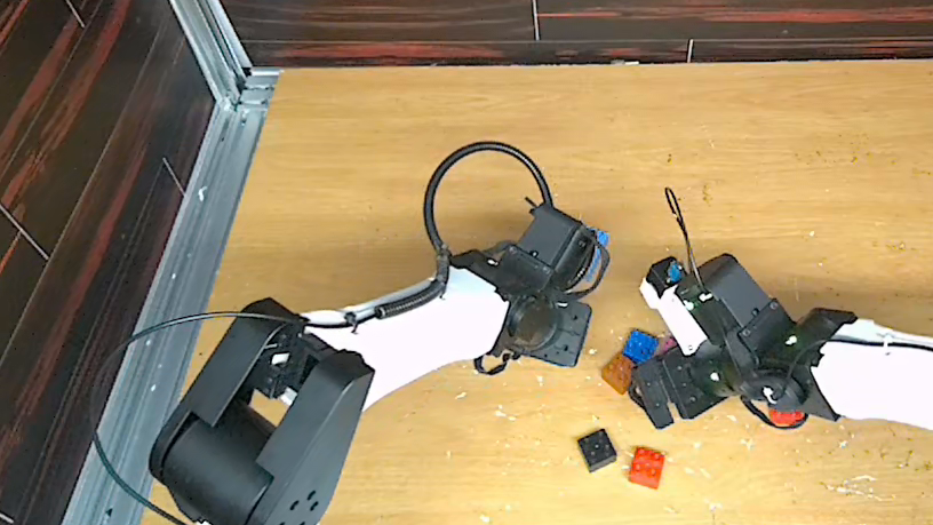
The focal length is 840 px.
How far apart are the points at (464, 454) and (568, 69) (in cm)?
58.0
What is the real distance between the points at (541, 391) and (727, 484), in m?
0.221
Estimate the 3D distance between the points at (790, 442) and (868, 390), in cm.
32.1
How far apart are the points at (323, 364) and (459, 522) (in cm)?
44.2
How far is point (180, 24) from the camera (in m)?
1.134
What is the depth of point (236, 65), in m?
1.230
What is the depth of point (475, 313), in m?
0.664
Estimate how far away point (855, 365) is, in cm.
60.9
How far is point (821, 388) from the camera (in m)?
0.636
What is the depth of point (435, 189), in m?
0.822
